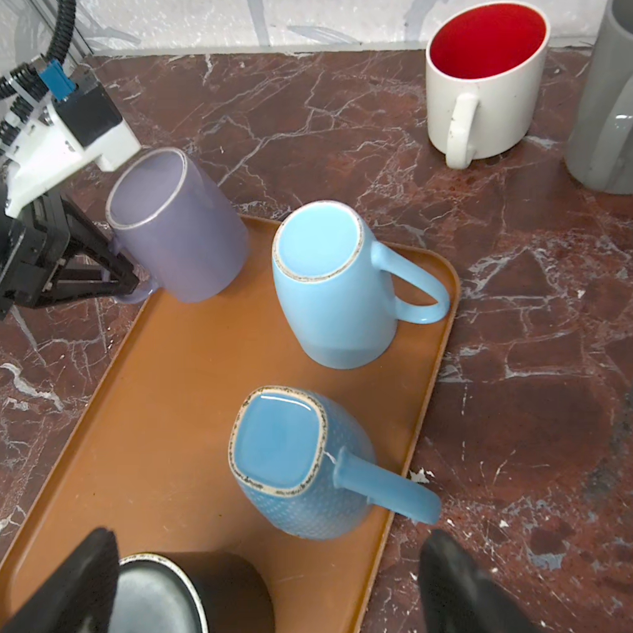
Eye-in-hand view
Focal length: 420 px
**Question:** If the image is given a quarter turn counterclockwise, would the lilac ceramic mug at (179, 229) end up above or below the white ceramic mug at (487, 49)?
**Answer:** Below

**Question:** If someone pokes the right side of the white ceramic mug at (487, 49) from the camera's perspective, does it slide farther or closer with respect to the lilac ceramic mug at (179, 229)?
**Answer:** Closer

**Question:** If this photo were mirrored side-to-side, on which side of centre would the tray at (142, 477) be: left or right?
**Answer:** Right

**Question:** Which vertical edge of the picture, right or left, is furthest from the tray at (142, 477)?
**Answer:** Right

